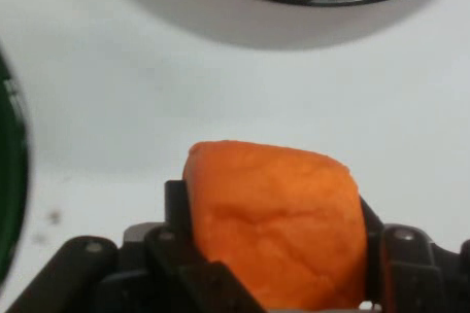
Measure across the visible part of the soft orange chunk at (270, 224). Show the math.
Physical size ≈ 3.9 cm
Endpoints: (192, 223), (366, 227)
Size in pixels = sqrt((366 - 192)^2 + (227 - 223)^2) = 174 px
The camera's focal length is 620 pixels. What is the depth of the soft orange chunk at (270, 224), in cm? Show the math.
Depth = focal length * physical size / size in pixels = 620 * 3.9 / 174 = 13.9 cm
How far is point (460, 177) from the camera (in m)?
0.307
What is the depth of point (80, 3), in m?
0.314
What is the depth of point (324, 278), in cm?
13.5
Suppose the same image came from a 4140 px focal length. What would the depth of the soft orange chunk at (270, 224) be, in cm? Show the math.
Depth = focal length * physical size / size in pixels = 4140 * 3.9 / 174 = 92.8 cm
